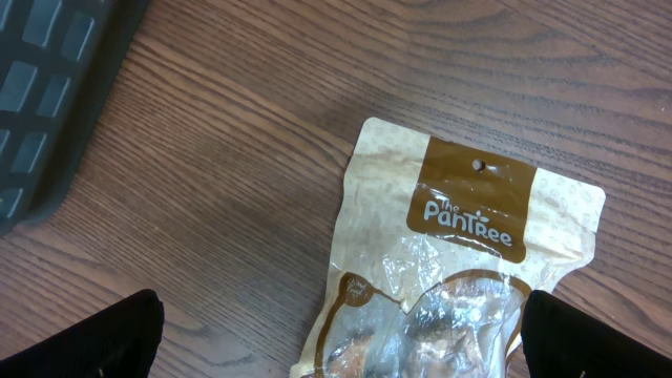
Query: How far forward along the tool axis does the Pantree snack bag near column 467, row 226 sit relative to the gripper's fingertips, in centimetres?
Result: 9.8 centimetres
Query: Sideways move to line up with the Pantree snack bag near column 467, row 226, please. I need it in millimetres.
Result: right 76 millimetres
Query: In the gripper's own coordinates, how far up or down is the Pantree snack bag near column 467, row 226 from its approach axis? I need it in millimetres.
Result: down 34 millimetres
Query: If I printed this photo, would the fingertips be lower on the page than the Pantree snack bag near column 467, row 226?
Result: yes
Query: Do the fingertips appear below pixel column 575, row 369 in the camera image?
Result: no
